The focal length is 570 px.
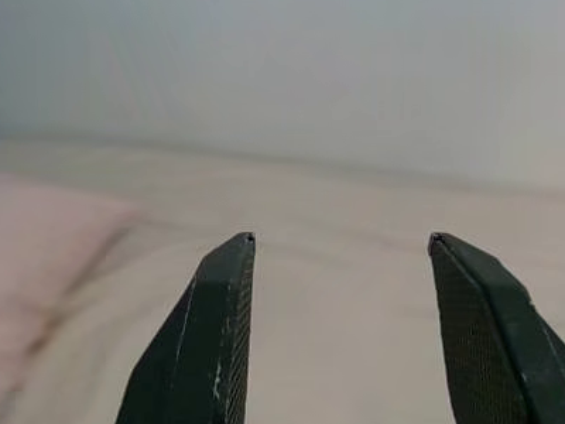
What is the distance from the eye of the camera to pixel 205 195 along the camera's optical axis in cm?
87.1

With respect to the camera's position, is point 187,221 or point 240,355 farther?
point 187,221

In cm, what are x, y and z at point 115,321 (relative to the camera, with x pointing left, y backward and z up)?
(18.8, -65.0, -12.3)

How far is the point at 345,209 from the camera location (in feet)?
2.844

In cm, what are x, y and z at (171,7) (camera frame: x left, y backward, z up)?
(17.1, -86.3, 31.6)

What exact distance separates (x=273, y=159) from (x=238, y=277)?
89.3 cm

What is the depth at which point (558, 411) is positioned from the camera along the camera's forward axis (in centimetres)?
6.8

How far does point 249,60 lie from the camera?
891mm

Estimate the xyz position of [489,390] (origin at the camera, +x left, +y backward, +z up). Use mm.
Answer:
(-29, -80, -25)

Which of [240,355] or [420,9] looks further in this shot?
[420,9]

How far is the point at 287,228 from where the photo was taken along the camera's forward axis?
0.820 m

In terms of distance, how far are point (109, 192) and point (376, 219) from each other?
402 mm

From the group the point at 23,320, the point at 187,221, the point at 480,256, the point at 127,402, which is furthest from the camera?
the point at 187,221

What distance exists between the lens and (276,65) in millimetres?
893

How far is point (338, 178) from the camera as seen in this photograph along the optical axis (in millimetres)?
946

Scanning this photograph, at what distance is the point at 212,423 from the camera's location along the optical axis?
0.068 meters

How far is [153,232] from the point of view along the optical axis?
79.4 cm

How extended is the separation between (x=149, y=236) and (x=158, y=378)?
73.2cm

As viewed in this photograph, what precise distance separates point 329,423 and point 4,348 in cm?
31.0

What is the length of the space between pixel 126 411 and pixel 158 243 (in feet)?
2.374

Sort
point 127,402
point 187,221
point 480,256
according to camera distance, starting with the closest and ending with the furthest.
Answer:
point 127,402 < point 480,256 < point 187,221

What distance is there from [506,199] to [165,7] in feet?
2.059

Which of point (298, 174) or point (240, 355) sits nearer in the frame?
point (240, 355)
